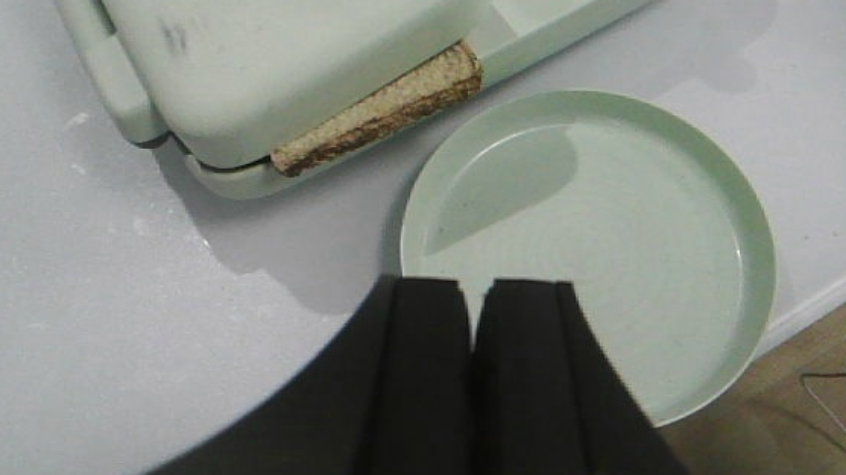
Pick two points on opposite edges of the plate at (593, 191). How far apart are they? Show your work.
Actual size ≈ 18.2 cm
Edges: (445, 142), (765, 329)
Apparent size = √((765 - 445)² + (329 - 142)²) = 371 px
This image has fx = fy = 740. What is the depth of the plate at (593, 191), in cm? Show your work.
Distance from the camera = focal length × actual size / apparent size = 740 × 18.2 / 371 = 36.3 cm
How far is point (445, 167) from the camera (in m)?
0.398
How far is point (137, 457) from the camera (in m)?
0.342
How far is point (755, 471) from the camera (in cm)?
106.7
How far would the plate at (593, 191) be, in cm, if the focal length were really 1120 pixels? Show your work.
Distance from the camera = focal length × actual size / apparent size = 1120 × 18.2 / 371 = 54.9 cm
